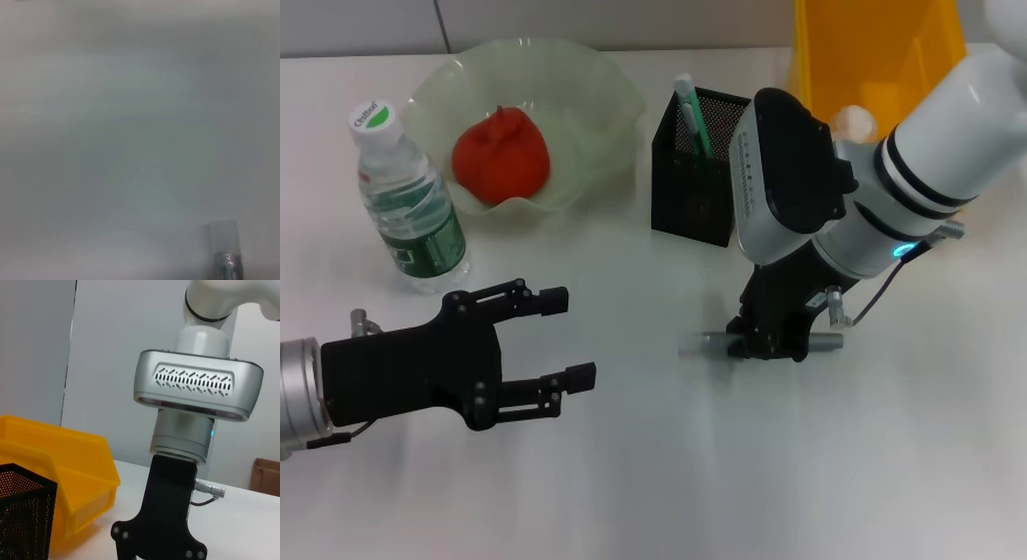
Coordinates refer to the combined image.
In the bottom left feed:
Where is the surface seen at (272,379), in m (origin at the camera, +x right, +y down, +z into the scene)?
(0.870, -0.272, 2.424)

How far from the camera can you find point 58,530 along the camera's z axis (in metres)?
0.393

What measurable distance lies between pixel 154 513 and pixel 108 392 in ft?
2.018

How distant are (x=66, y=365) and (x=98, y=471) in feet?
1.490

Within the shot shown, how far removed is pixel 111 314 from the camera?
884mm

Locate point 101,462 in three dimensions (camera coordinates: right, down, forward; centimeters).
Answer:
(-5.6, 6.2, 50.7)

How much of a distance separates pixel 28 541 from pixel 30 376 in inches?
19.29

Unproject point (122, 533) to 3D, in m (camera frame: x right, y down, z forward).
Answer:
(-0.016, 0.104, 0.323)

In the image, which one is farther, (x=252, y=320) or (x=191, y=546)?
(x=252, y=320)

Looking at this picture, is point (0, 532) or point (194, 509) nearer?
point (0, 532)

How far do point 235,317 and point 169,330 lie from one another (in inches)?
6.42

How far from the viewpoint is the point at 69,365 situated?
898 mm

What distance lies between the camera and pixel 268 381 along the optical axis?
242.9 cm

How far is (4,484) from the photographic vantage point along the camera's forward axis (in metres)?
0.360

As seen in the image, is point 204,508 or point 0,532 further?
point 204,508

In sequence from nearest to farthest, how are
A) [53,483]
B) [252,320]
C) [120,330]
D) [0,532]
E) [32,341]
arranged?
[0,532] < [53,483] < [32,341] < [120,330] < [252,320]

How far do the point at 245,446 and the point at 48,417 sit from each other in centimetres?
192.9

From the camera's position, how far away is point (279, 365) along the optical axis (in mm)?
2402

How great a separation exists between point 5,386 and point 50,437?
19.5 cm

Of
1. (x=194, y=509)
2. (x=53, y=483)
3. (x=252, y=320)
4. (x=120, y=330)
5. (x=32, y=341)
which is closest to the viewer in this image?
(x=53, y=483)

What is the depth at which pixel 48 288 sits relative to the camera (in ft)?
2.484

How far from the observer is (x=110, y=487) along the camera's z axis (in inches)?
19.04

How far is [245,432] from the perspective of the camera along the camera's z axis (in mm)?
2505
